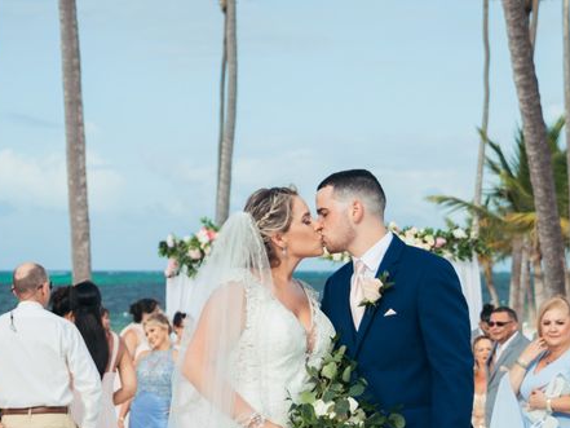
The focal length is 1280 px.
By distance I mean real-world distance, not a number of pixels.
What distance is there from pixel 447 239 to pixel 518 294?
26152 millimetres

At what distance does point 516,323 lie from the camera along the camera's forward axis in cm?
956

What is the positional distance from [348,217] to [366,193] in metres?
0.12

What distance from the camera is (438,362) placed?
15.5ft

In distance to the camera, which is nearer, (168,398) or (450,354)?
(450,354)

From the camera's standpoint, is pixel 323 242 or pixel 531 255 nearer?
pixel 323 242

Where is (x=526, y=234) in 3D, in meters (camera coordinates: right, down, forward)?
(6.90, 0.59, 36.45)

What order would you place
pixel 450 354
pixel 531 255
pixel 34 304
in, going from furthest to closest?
pixel 531 255
pixel 34 304
pixel 450 354

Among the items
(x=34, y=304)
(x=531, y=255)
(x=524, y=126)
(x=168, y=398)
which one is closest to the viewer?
(x=34, y=304)

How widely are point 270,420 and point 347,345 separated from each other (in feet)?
1.36

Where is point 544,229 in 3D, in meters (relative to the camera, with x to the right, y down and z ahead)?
(2.78, 0.17, 13.67)

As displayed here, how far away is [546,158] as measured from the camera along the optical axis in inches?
537

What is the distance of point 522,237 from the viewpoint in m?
37.3

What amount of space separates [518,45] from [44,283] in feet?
24.6

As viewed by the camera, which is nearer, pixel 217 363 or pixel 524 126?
pixel 217 363

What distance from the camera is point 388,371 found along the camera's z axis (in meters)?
4.85

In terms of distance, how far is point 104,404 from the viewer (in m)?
8.01

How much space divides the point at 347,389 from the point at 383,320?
300 mm

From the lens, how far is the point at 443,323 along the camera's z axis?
4792mm

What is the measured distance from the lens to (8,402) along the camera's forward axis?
7.13 metres

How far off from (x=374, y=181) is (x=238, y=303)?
713 millimetres

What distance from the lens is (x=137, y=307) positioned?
12171 millimetres

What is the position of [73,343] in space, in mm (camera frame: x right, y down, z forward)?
(-1178, 719, 7136)
